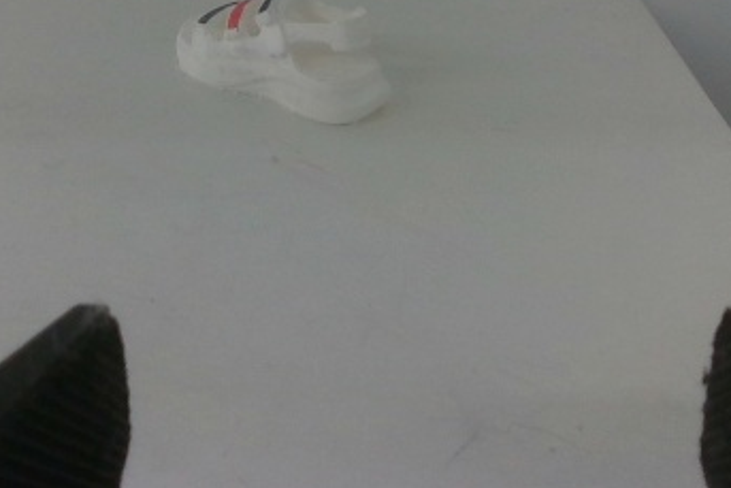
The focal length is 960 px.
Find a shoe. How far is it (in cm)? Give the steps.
Location: (280, 62)
Edges: (184, 25), (387, 77)
Apparent size = sqrt((387 - 184)^2 + (77 - 25)^2) = 210 px
Physical size: about 11.4 cm
Distance from the camera = focal length * physical size / apparent size = 960 * 11.4 / 210 = 52.1 cm
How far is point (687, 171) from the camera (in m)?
0.463
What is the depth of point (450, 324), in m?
0.356
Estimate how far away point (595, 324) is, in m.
0.360
